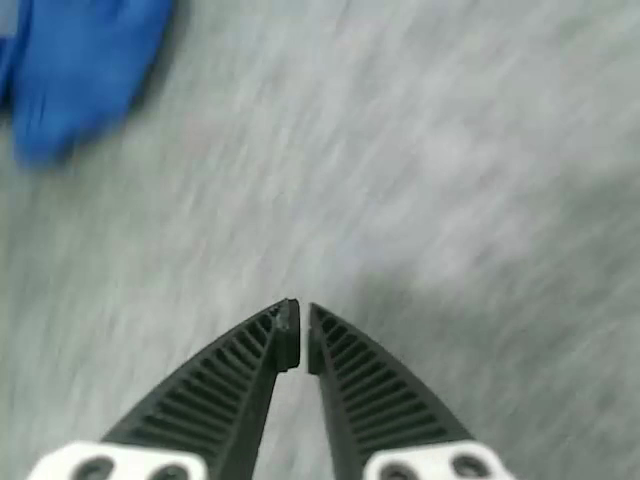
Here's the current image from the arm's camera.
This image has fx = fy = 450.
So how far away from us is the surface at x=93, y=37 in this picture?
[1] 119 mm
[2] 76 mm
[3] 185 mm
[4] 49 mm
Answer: 3
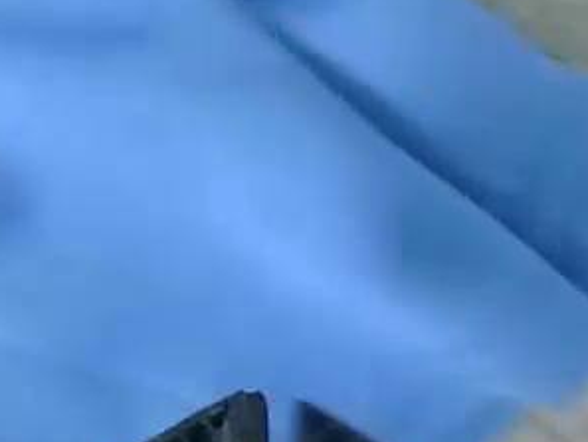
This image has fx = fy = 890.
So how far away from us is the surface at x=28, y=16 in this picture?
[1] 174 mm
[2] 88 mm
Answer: 1
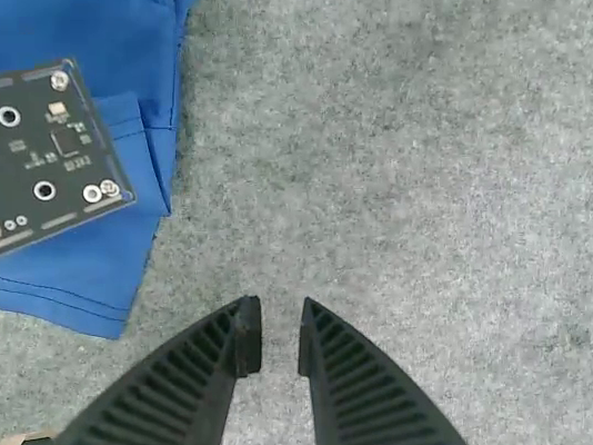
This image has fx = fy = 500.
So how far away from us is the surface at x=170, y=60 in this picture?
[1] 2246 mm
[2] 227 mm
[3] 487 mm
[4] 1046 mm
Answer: 2
